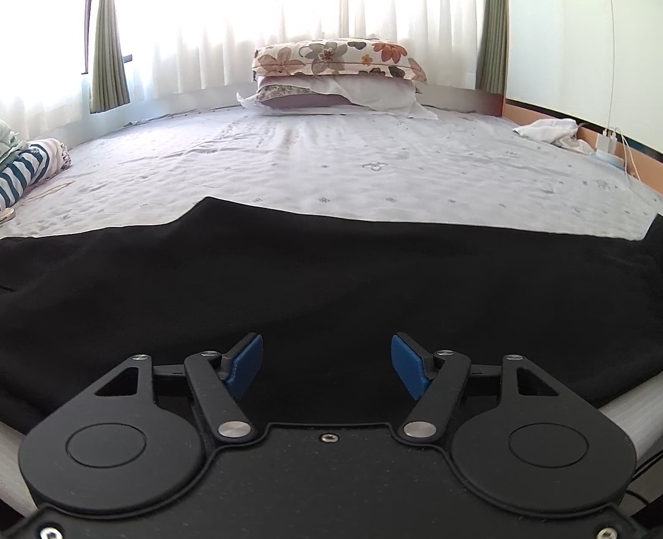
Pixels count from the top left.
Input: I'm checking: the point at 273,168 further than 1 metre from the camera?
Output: no
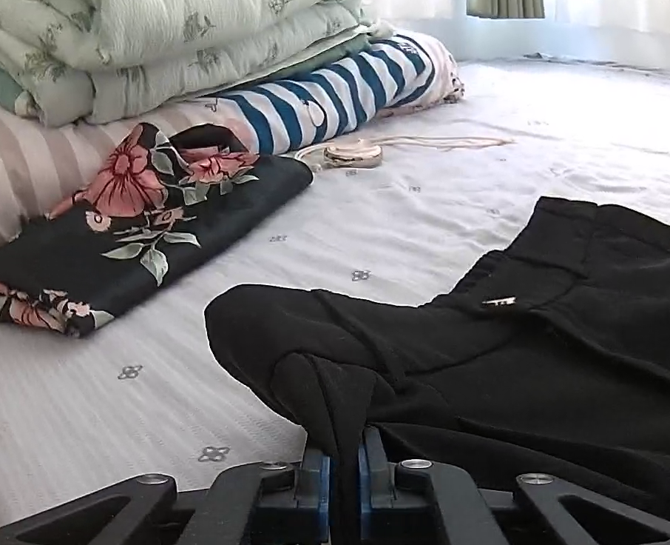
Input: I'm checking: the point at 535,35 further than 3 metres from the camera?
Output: no
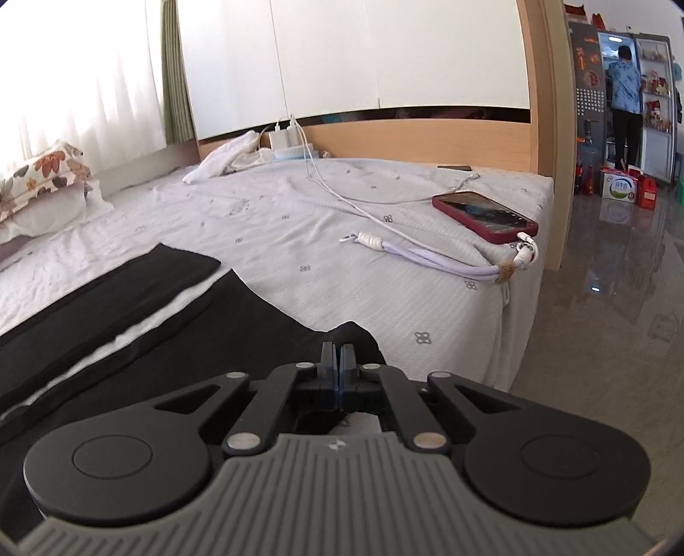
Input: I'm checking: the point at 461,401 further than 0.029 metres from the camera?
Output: yes
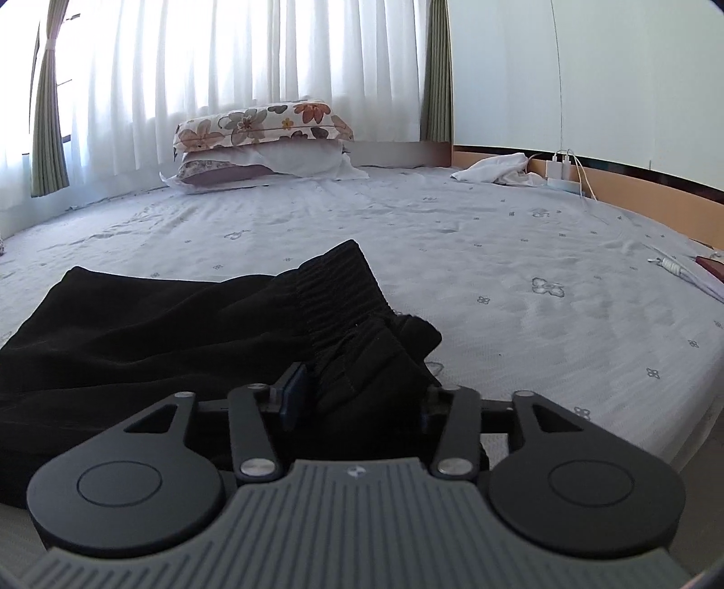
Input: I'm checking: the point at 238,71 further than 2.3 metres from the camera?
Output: no
